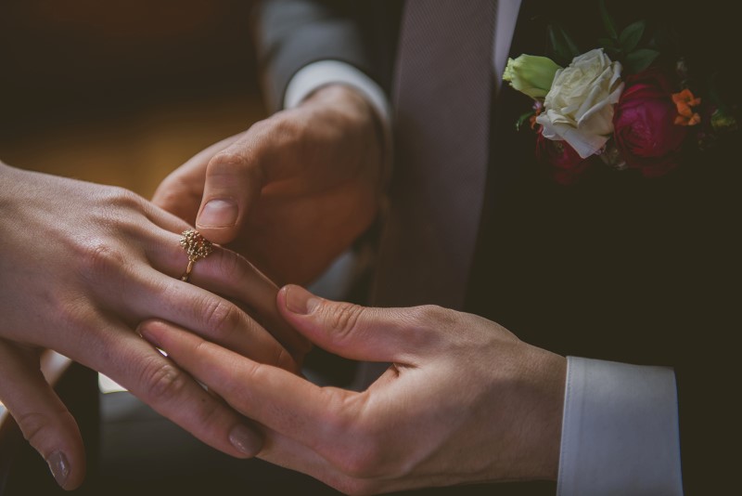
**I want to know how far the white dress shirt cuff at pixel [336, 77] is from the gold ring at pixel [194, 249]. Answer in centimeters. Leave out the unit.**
20.1

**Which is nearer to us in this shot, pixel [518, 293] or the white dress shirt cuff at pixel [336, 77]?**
pixel [518, 293]

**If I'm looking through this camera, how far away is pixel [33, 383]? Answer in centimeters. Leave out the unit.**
38.3

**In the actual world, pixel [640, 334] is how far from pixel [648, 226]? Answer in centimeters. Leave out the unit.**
5.5

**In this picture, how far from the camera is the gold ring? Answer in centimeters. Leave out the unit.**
40.2

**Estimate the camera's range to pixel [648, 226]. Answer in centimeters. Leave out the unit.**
37.9

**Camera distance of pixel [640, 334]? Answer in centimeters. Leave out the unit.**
39.9

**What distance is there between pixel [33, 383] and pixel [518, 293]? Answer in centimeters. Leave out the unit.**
23.4

